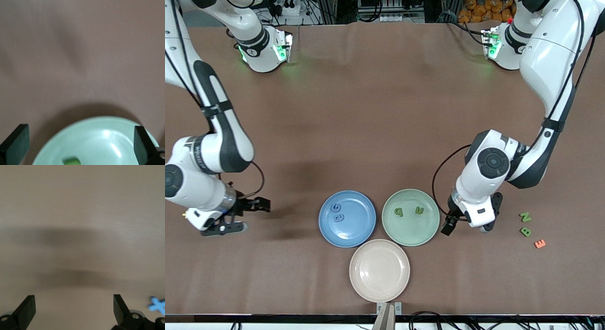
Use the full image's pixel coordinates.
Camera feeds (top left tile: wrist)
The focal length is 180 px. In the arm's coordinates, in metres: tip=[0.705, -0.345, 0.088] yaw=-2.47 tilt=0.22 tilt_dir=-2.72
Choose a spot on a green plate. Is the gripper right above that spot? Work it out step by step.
Green plate: at (101, 138)
Going straight down, the gripper lands at: (72, 101)
Offset right in the picture ~ 0.041 m
Offset up in the picture ~ -0.059 m
Picture right, in the arm's axes = (cos(yaw), sin(yaw)) = (cos(-2.47), sin(-2.47)) = (-0.783, -0.622)
Picture up, in the arm's axes = (-sin(yaw), cos(yaw)) = (0.622, -0.783)
Move = offset right * picture right + offset up * picture up = 0.041 * (-0.783, -0.622) + (-0.059) * (0.622, -0.783) = (-0.069, 0.021) m
Target = tip + move = (0.705, -0.345) + (-0.069, 0.021) = (0.636, -0.324) m
Length of the move = sqrt((-0.069)**2 + 0.021**2) = 0.072 m
Lined up (within 0.02 m)? 0.072 >= 0.02, so no
